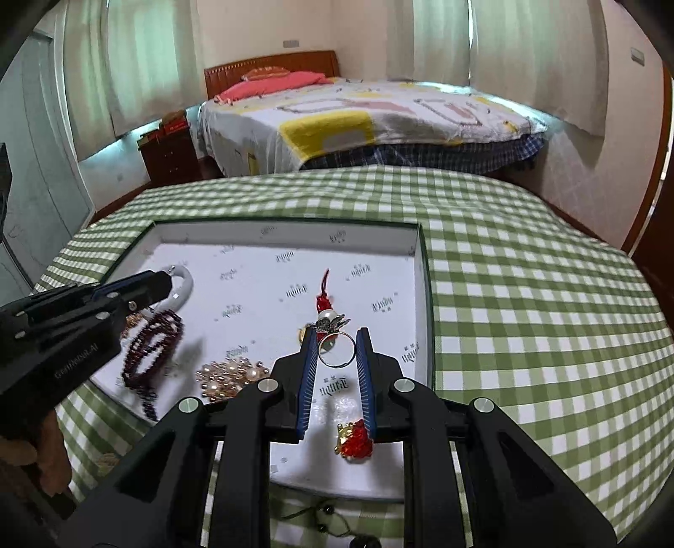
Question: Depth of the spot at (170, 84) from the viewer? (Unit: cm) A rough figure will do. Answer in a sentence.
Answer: From where the picture was taken, the spot at (170, 84) is about 143 cm away.

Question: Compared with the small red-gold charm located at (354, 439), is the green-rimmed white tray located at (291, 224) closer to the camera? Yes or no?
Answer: no

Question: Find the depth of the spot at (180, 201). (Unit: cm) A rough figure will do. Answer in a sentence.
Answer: From the viewpoint of this photo, the spot at (180, 201) is 39 cm away.

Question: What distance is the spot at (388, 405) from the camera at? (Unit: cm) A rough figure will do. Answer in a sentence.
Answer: The distance between the camera and the spot at (388, 405) comes out to 7 cm.

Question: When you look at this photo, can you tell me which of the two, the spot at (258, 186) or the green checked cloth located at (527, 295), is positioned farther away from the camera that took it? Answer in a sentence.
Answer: Measured from the camera, the farther of the spot at (258, 186) and the green checked cloth located at (527, 295) is the spot at (258, 186).

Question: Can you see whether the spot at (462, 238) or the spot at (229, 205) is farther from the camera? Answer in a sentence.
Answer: Ranking the spot at (462, 238) and the spot at (229, 205) by depth, the farther comes out as the spot at (229, 205).

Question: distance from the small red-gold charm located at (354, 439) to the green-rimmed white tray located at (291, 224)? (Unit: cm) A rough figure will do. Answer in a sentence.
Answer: The distance separating the small red-gold charm located at (354, 439) and the green-rimmed white tray located at (291, 224) is roughly 19 cm.

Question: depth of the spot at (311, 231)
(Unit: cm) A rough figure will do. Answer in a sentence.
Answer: From the viewpoint of this photo, the spot at (311, 231) is 25 cm away.

